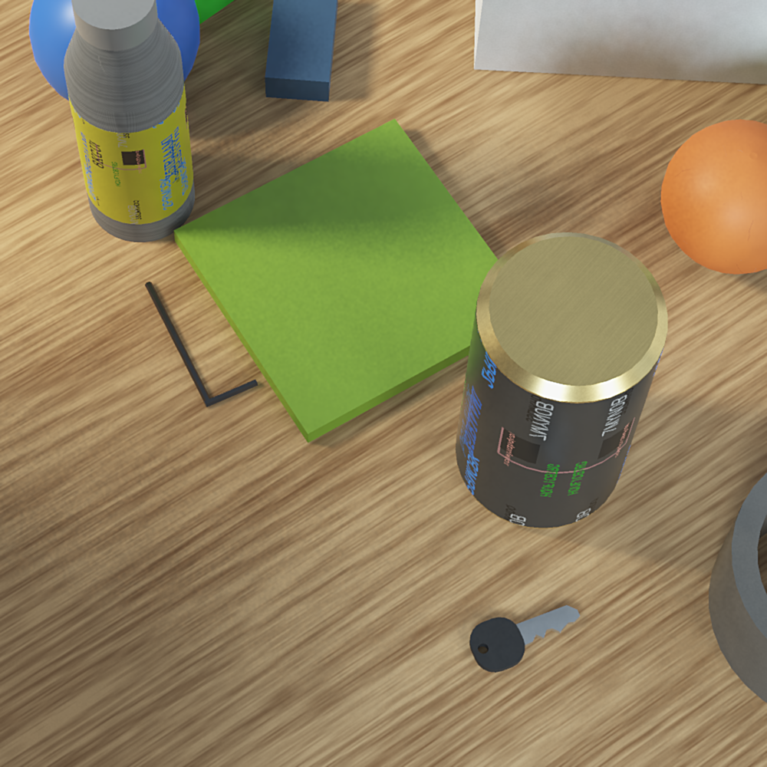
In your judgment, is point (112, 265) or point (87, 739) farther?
point (112, 265)

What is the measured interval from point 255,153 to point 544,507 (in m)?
0.21

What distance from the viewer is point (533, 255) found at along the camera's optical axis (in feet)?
2.32

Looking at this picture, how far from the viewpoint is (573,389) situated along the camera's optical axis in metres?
0.69

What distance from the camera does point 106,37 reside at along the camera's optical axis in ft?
2.39

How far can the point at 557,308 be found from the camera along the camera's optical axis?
27.51 inches

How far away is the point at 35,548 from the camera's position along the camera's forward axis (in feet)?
2.57

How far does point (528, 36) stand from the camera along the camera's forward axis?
86.4 centimetres

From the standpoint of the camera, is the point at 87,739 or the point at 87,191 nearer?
the point at 87,739

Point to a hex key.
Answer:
(187, 358)

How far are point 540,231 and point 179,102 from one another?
0.17 m

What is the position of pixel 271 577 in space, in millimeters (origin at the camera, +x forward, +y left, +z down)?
(782, 43, 74)

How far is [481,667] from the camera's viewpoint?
0.77 meters

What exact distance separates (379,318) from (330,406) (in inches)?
1.73

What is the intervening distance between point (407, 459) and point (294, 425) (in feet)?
0.15

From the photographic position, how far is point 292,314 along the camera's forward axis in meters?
0.82

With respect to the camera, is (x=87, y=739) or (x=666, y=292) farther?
(x=666, y=292)

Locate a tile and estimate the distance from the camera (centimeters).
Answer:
(344, 277), 83.1 centimeters

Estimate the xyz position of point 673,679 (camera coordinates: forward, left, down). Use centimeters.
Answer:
(77.0, -10.9, 11.2)
